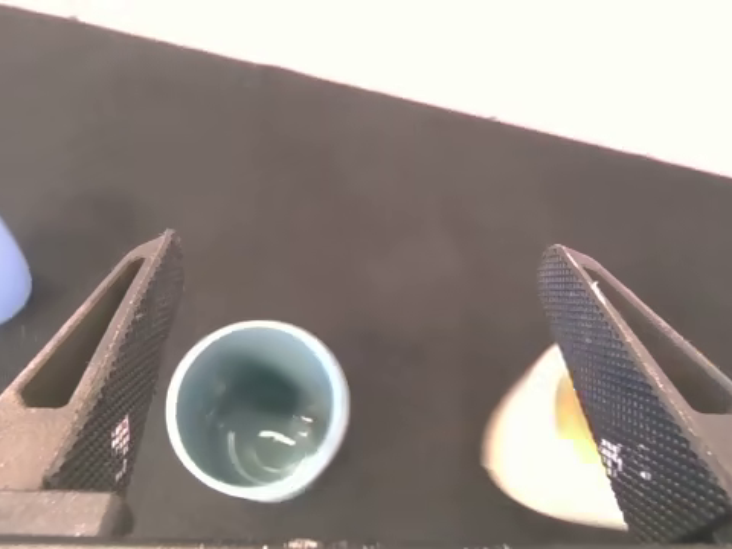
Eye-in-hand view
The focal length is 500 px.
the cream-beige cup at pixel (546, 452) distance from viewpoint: 212 millimetres.
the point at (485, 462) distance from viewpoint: 297 millimetres.
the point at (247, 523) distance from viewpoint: 267 millimetres.
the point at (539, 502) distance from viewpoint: 257 millimetres.
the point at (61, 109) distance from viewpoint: 388 millimetres.
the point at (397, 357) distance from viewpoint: 323 millimetres.
